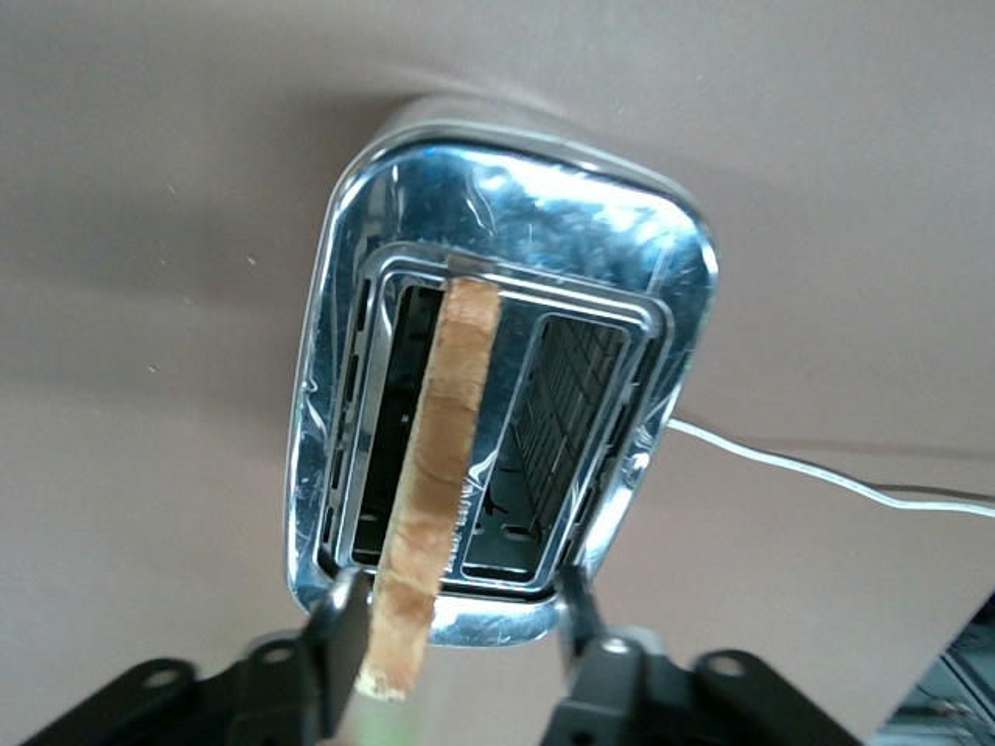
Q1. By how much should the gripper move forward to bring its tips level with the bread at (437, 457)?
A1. 2.9 cm

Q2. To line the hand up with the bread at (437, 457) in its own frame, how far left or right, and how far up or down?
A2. 0.9 cm to the left, 3.1 cm up

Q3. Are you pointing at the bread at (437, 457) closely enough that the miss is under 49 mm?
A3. yep

